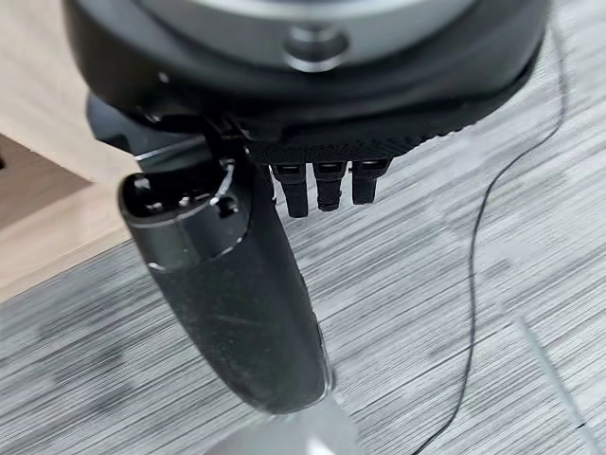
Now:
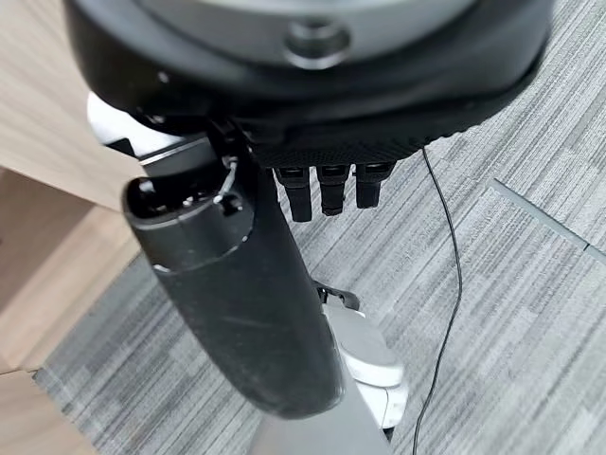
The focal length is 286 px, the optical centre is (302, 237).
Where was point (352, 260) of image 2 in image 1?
[345, 337]
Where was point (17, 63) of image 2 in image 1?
[62, 48]
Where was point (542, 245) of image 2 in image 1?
[541, 406]
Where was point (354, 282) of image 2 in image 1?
[338, 362]
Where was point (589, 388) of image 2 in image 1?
out of view
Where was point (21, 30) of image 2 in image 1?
hidden
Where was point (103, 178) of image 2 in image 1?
[124, 172]
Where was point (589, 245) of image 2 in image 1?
[586, 424]
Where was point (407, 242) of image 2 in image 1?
[408, 343]
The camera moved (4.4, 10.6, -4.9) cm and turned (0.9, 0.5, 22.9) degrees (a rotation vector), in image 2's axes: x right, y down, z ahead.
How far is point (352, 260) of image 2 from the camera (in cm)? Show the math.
Match in image 1: (345, 337)
Lens distortion: small
With the camera's turn undone = (345, 337) rotated by (-0.9, -0.5, -22.9) degrees = (379, 317)
Parallax in y = 317 - 260 = 57 px
Pixels from centre = 317 - 237 = 80 px
Depth = (focal length × move down - pixels from centre × move ahead) / parallax = (286 × 10.6 - 80 × (-4.9)) / 57 = (3031.6 - (-392)) / 57 = 3423.6 / 57 = 60.1 cm
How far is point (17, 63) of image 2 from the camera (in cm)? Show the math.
Match in image 1: (62, 48)
Lens distortion: small
With the camera's turn undone = (62, 48) rotated by (-0.9, -0.5, -22.9) degrees = (6, 161)
Parallax in y = 161 - 63 = 98 px
Pixels from centre = 161 - 237 = -76 px
Depth = (focal length × move down - pixels from centre × move ahead) / parallax = (286 × 10.6 - (-76) × (-4.9)) / 98 = (3031.6 - 372.4) / 98 = 2659.2 / 98 = 27.1 cm
